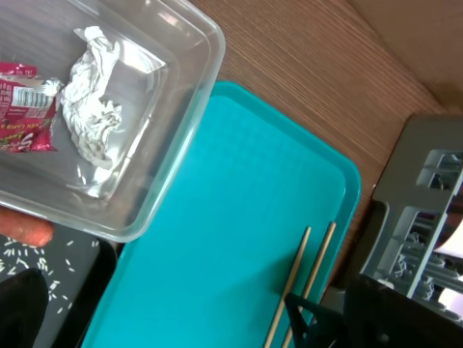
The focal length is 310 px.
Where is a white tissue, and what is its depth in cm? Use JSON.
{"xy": [92, 115], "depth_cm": 28.3}
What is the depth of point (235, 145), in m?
0.381
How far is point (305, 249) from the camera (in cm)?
44.8
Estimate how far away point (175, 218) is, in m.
0.359
